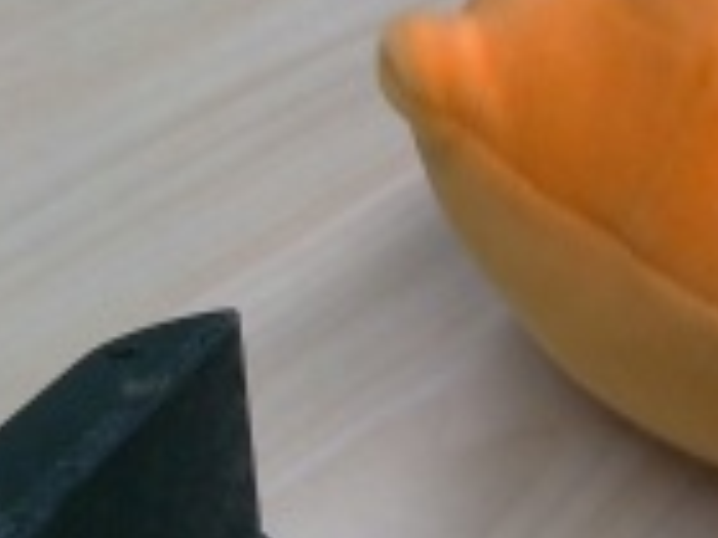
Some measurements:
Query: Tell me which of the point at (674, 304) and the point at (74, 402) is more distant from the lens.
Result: the point at (674, 304)
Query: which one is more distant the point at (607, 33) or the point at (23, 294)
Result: the point at (23, 294)
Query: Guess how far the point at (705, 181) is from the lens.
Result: 14.4cm
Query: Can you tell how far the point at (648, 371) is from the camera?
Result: 16.3cm
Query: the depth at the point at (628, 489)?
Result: 20.6cm
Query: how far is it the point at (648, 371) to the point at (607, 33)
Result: 5.0cm
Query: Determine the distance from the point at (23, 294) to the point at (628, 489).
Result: 14.2cm
